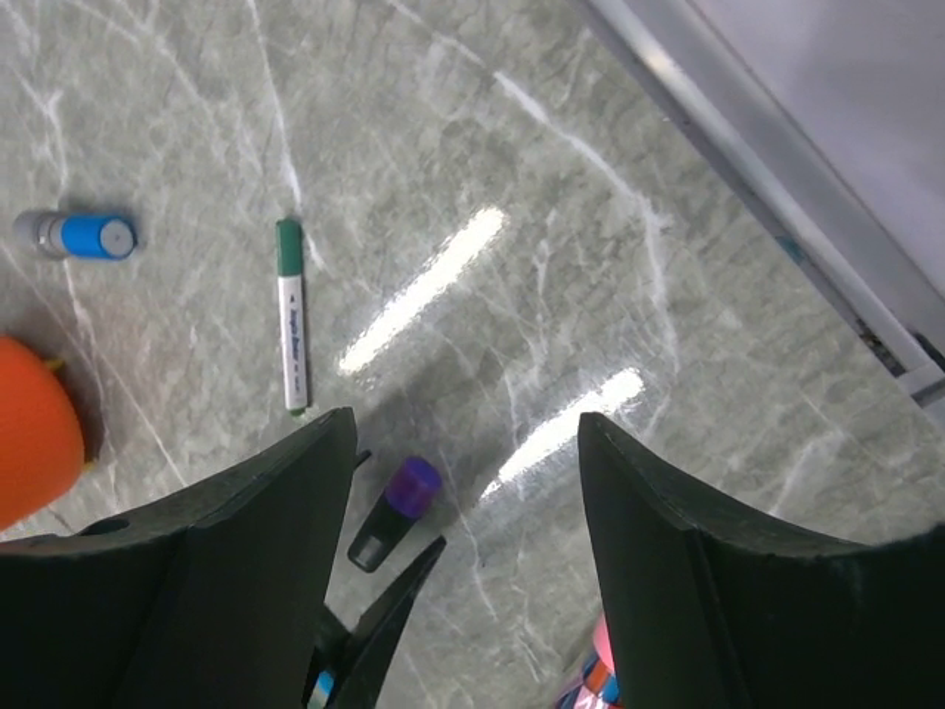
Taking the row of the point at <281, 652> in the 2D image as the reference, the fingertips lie above it.
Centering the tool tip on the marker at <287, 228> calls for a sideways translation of 4.1 inches left.
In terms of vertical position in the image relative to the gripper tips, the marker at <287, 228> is further up.
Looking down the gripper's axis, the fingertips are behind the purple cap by 3.1 inches.
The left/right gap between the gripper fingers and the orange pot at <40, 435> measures 12.2 inches left.
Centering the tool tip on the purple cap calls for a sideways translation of 1.4 inches left.
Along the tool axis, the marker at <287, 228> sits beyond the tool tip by 6.8 inches.
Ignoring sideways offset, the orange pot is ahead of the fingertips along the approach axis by 5.2 inches.
